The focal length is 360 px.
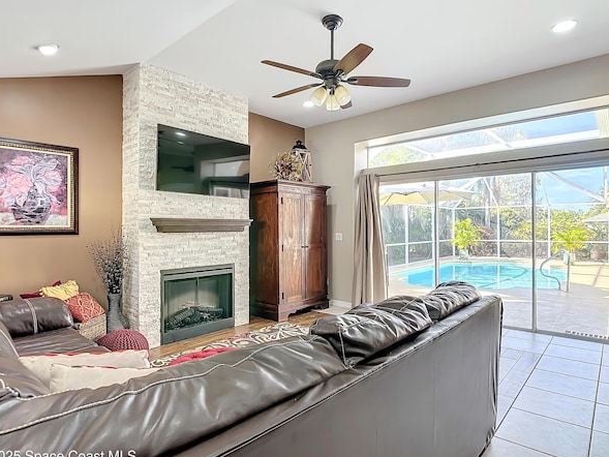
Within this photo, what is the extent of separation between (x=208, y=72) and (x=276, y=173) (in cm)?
172

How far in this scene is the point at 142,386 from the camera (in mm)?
775

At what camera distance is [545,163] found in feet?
13.6

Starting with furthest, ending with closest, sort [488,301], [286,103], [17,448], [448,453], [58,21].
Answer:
[286,103] > [58,21] > [488,301] > [448,453] > [17,448]

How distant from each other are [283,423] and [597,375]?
138 inches

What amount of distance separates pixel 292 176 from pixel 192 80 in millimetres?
1865

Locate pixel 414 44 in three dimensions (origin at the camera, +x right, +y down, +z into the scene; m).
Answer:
(1.07, -1.78, 3.47)

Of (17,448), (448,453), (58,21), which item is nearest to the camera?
(17,448)

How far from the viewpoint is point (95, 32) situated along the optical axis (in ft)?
9.51

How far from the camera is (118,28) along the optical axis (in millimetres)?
2893

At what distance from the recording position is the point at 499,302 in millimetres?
2208

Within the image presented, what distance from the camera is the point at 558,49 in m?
3.56

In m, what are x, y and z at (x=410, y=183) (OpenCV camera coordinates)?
(1.63, -0.69, 5.43)

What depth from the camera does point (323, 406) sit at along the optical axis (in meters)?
0.89

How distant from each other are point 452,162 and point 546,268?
176 cm

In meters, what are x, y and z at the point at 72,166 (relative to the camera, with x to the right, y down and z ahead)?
(-2.45, -0.65, 3.82)

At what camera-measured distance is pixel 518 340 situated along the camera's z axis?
4.03 meters

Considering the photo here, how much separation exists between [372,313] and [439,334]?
1.04 ft

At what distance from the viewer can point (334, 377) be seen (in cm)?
101

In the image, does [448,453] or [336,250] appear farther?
[336,250]

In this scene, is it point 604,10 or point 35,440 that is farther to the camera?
point 604,10

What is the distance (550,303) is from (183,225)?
4479mm

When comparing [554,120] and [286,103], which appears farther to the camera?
[286,103]
